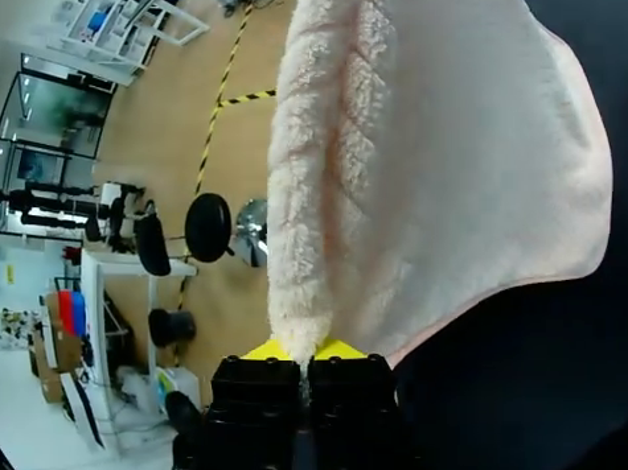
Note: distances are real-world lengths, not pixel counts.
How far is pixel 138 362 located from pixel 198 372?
3.616 ft

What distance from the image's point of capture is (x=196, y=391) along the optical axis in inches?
62.62

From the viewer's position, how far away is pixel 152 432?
1533mm

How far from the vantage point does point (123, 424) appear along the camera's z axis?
1.412 meters

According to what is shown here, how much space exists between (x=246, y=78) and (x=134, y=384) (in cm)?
251.4

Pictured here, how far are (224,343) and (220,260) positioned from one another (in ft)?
1.657

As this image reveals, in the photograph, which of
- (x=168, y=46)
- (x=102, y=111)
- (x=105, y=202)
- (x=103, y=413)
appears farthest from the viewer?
(x=102, y=111)

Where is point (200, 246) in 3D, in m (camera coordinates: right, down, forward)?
(-0.490, 0.052, 1.144)

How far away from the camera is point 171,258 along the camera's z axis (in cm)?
181.4

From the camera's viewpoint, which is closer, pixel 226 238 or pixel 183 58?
pixel 226 238

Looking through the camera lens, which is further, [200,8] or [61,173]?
[61,173]

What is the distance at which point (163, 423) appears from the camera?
5.437ft

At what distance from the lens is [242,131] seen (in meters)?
1.552

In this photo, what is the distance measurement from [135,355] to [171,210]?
157.9cm

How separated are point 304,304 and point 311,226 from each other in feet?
0.094

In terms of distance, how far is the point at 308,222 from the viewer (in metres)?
0.100

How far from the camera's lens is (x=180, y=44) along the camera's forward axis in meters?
2.111

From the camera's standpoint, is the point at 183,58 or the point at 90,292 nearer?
the point at 90,292

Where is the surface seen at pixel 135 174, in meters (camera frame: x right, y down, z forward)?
(-1.778, -0.588, 2.346)

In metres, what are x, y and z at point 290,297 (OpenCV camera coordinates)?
(-0.009, 0.023, 0.102)

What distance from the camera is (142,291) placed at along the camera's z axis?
6.843 feet

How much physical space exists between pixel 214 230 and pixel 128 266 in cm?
65.4

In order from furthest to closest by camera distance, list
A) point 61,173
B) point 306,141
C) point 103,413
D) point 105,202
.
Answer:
point 61,173, point 105,202, point 103,413, point 306,141
